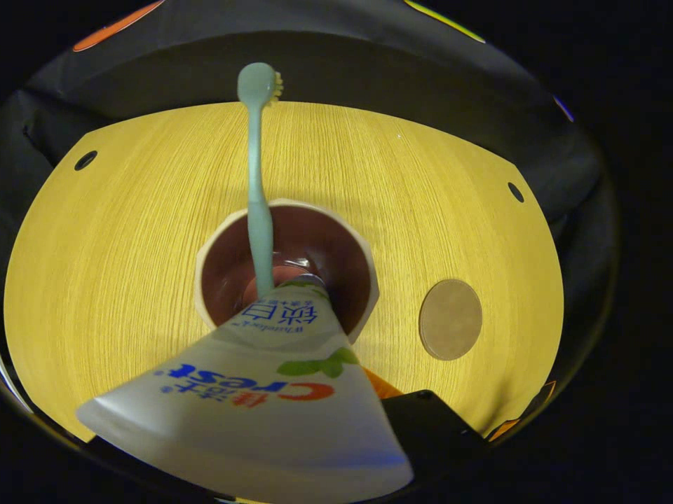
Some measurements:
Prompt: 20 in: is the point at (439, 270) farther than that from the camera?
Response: nope

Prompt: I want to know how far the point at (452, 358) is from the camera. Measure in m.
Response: 0.200

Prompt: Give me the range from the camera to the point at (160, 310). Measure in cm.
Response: 15.5

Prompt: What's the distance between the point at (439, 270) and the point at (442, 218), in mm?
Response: 81

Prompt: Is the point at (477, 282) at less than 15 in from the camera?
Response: yep

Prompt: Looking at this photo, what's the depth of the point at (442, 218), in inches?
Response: 10.6

